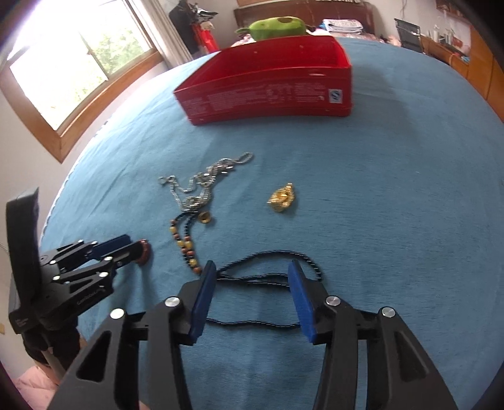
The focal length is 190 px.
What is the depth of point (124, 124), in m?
0.442
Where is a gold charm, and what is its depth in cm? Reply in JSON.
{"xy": [282, 197], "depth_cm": 16.7}
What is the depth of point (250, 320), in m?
0.130
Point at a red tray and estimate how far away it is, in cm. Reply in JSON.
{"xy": [303, 74], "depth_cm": 16.8}
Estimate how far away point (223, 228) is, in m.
0.174
